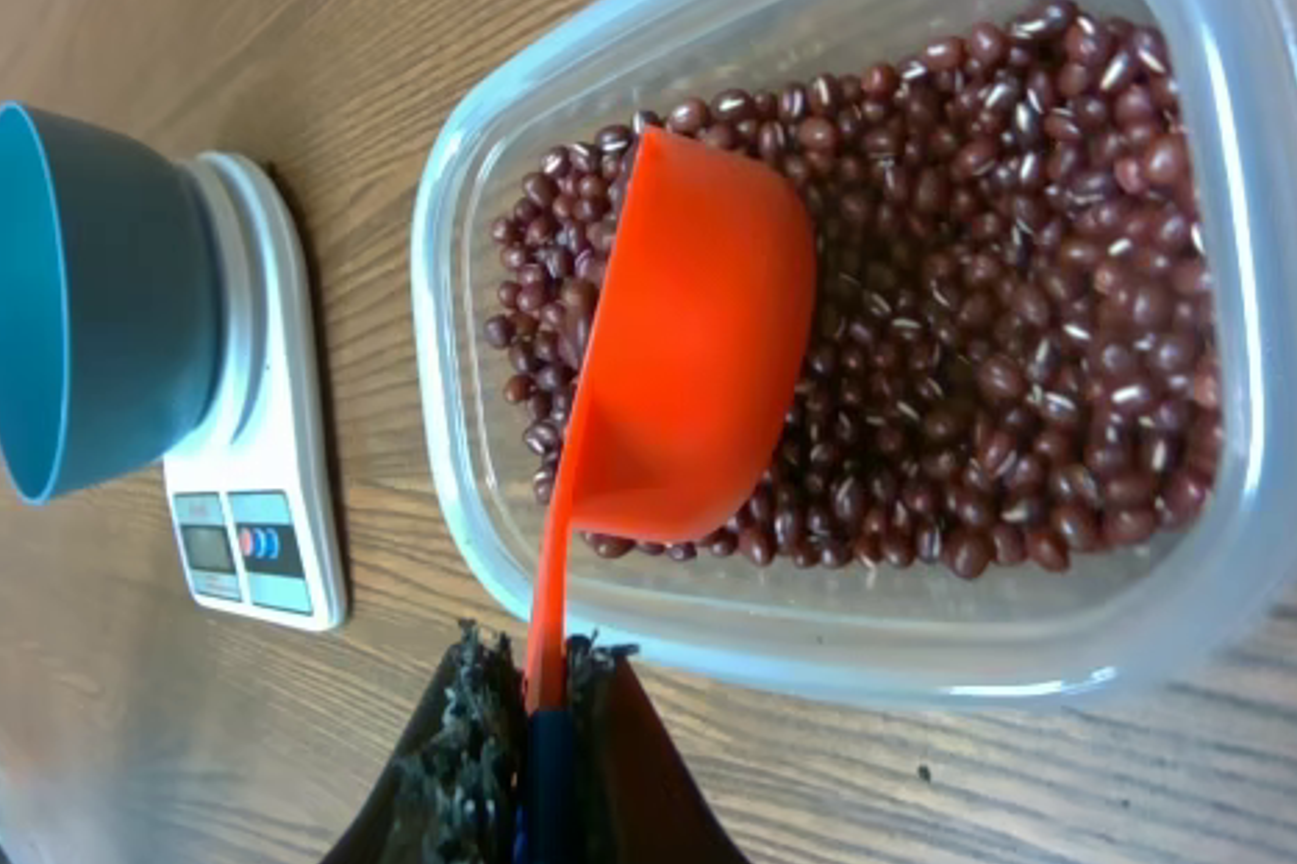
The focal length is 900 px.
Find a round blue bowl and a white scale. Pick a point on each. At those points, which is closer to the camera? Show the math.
Round blue bowl: at (93, 240), depth ≈ 32.2 cm
White scale: at (248, 487), depth ≈ 40.5 cm
Depths: 32.2 < 40.5
Closer: round blue bowl
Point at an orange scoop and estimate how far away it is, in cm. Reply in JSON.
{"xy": [704, 306], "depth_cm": 11.5}
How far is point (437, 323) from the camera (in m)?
0.20
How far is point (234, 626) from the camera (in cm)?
47.9
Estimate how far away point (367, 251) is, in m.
0.36
